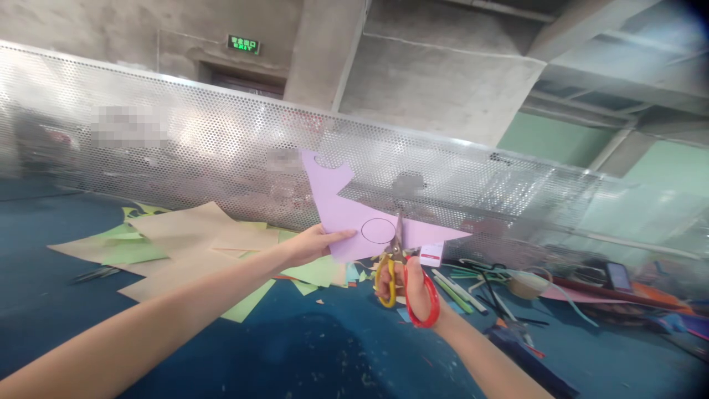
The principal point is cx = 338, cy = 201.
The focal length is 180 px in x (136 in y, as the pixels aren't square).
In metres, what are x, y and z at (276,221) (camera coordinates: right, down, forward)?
(-0.215, 0.090, 0.605)

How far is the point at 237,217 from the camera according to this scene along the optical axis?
59.8 cm

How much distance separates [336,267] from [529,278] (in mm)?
538

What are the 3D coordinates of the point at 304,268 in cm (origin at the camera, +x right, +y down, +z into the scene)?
(-7.8, 20.2, 40.0)

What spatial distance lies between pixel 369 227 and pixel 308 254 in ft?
0.373

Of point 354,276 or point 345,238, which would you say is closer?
point 345,238

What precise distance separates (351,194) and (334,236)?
29.32 inches

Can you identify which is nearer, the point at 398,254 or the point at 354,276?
the point at 398,254

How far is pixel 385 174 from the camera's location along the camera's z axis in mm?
1005

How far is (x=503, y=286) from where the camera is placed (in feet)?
1.730

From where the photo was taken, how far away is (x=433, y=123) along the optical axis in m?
1.947

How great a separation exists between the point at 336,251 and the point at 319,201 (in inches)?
4.43

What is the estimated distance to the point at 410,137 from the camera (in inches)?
35.28

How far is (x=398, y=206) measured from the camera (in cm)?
106.4

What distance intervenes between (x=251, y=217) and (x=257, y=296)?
36.3cm

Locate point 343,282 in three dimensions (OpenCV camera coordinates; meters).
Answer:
(0.011, 0.235, 0.386)

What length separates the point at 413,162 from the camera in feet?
3.184

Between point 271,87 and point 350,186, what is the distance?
1.990 m

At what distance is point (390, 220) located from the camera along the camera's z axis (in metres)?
0.298

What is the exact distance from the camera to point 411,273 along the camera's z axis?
219 mm
